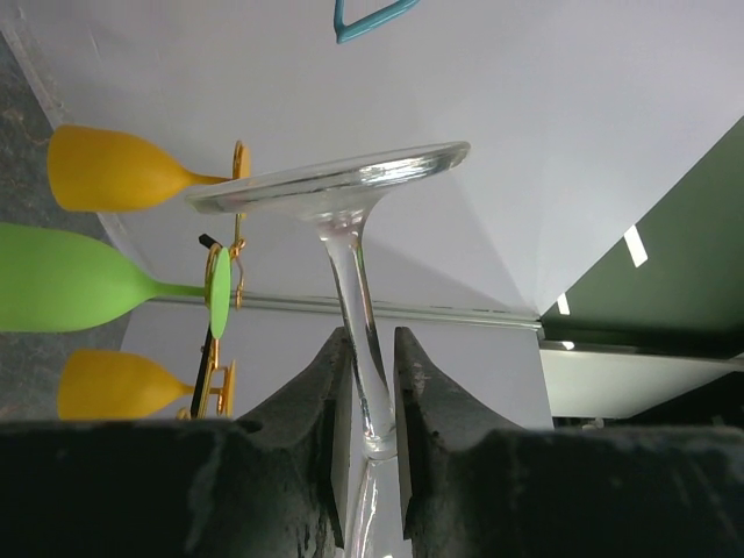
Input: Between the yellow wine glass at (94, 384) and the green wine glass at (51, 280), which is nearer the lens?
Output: The green wine glass.
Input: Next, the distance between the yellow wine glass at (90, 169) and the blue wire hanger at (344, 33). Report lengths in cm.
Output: 28.4 cm.
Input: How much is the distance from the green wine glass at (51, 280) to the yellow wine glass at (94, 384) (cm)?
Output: 18.8 cm.
